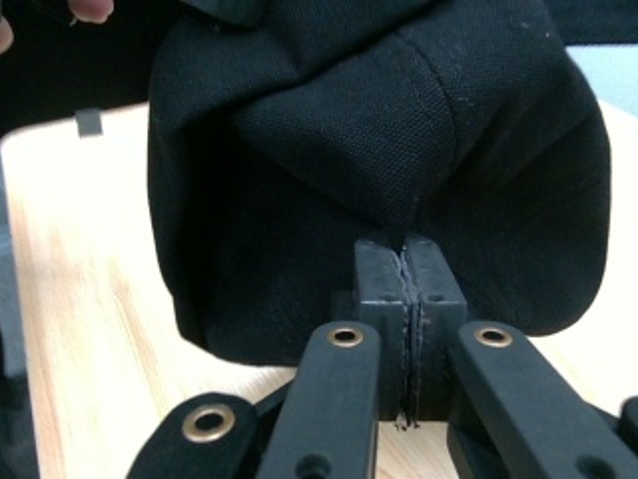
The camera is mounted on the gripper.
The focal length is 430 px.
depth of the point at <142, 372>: 24.5 cm
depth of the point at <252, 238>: 12.8 cm
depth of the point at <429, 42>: 8.6 cm
